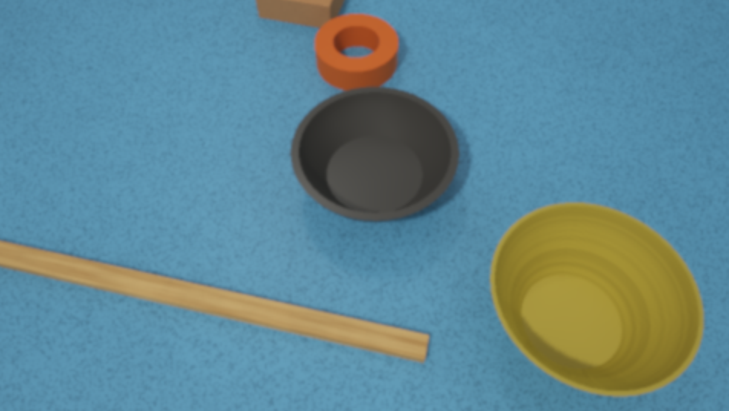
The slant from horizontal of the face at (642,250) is 63 degrees.
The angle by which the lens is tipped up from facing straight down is 32 degrees.
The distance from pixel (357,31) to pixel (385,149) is 10 cm.
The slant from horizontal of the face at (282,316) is 0 degrees.
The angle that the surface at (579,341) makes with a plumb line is 90 degrees.
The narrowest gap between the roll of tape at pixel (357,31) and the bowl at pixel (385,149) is 3 cm.
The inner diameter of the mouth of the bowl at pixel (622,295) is 9 cm.
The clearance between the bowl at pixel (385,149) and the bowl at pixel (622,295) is 4 cm.
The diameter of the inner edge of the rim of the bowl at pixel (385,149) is 9 cm.
